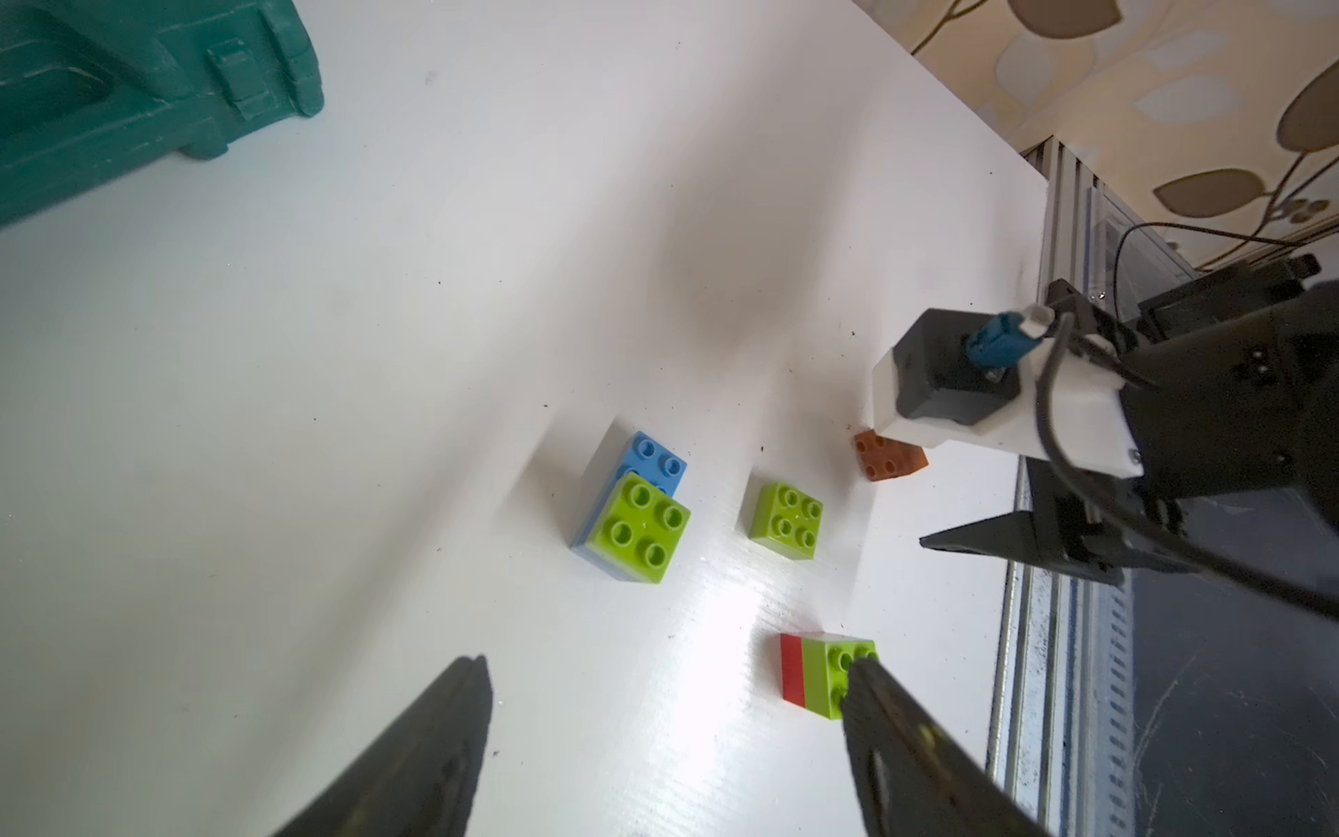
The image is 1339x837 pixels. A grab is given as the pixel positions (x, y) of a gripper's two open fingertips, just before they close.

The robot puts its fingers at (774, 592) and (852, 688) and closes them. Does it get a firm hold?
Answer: Yes

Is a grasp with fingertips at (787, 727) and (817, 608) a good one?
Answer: Yes

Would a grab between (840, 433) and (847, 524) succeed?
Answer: No

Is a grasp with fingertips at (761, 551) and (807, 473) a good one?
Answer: No

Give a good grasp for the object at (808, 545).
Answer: [[779, 573], [785, 473]]

